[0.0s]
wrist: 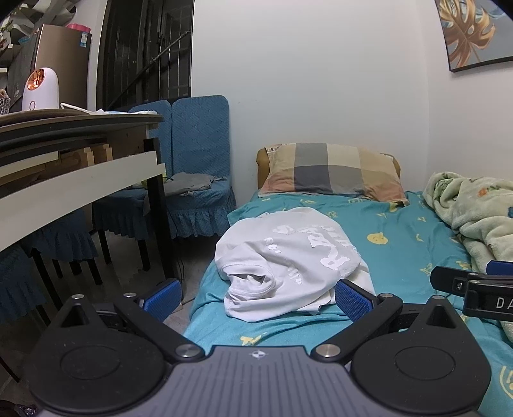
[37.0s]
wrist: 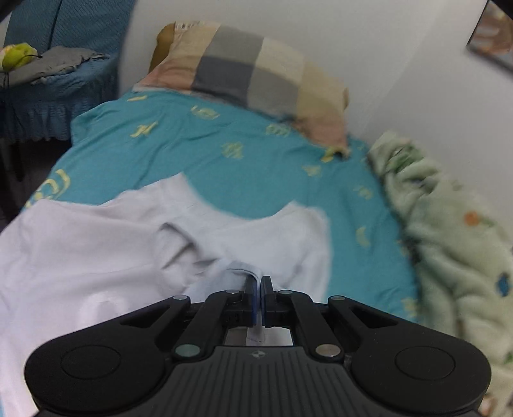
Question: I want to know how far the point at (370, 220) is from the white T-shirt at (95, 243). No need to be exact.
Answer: 54 cm

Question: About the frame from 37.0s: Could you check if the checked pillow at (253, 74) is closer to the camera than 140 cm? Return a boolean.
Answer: true

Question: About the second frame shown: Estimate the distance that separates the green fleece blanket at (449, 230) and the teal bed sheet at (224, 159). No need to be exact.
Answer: 49 cm

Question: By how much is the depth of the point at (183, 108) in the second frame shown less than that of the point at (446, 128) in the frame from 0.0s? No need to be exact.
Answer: 52 cm

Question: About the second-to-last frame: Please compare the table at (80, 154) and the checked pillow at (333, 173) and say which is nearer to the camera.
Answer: the table

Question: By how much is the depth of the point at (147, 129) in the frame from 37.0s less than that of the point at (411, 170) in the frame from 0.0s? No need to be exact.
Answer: 95 cm

